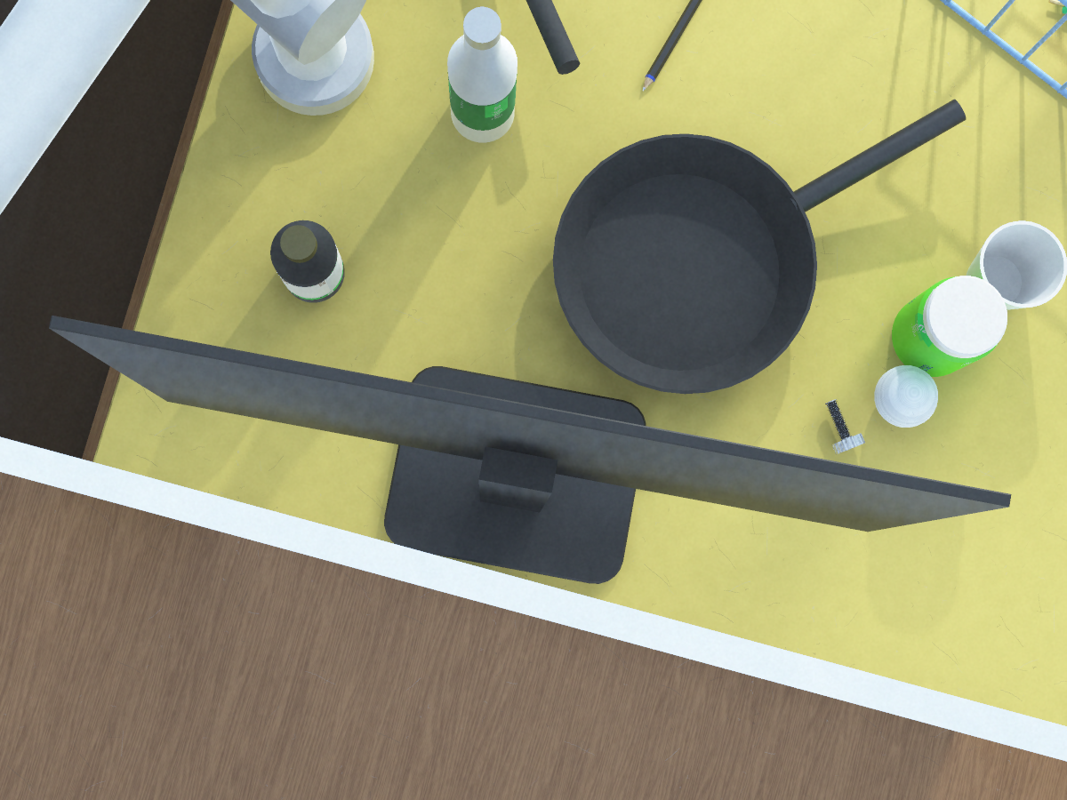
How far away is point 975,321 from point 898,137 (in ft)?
0.629

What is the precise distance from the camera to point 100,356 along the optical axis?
1.074 m

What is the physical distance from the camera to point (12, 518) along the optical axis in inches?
86.94

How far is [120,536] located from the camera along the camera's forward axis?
87.00 inches

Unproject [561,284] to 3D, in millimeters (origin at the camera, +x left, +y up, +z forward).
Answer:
(-25, 105, 1455)

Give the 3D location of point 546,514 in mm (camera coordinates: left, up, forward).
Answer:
(-12, -104, 1458)

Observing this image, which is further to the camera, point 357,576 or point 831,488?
point 357,576

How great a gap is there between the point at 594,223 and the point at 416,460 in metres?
0.276

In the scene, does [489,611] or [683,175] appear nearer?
[683,175]

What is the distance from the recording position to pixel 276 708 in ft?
7.177

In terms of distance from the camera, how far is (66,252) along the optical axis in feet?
6.274

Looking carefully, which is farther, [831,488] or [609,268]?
[609,268]

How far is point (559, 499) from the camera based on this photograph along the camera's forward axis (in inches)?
57.49

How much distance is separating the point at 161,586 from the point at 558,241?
1.001 metres

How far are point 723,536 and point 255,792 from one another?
3.213ft

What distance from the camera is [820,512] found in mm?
1240

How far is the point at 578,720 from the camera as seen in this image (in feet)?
7.210
